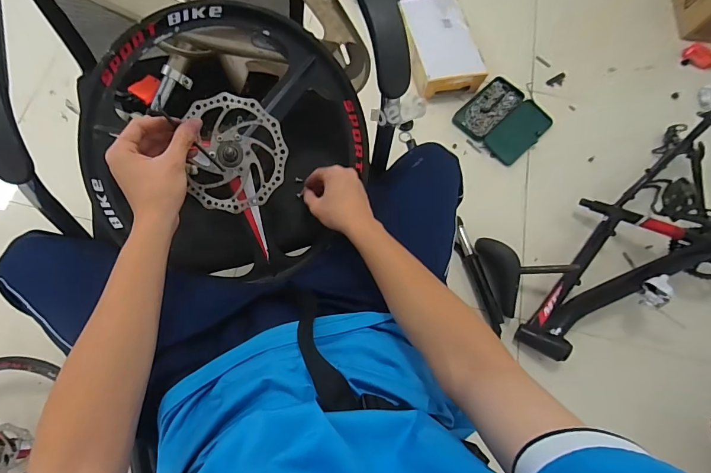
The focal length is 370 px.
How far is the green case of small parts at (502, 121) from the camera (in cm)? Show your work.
Opposite edges: (473, 95), (530, 148)
True size ≈ 25.2 cm
Apparent size = √((530 − 473)² + (148 − 95)²) = 78 px
Distance from the camera = focal length × true size / apparent size = 370 × 25.2 / 78 = 119.5 cm
